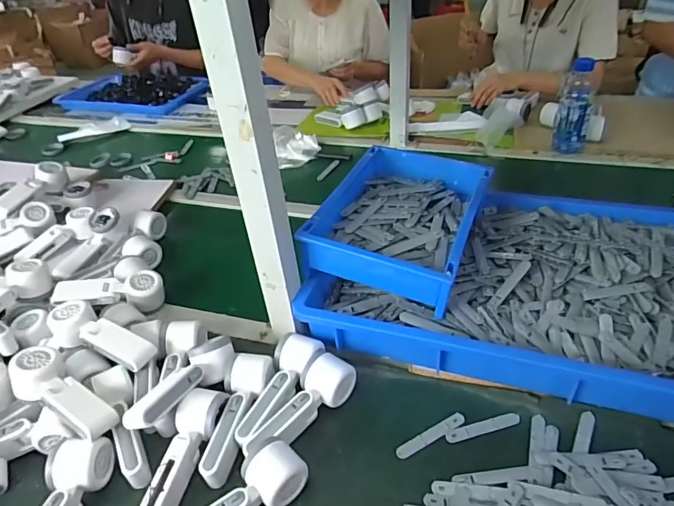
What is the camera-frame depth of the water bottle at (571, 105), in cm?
111.4
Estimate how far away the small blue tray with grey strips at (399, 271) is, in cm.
74.2
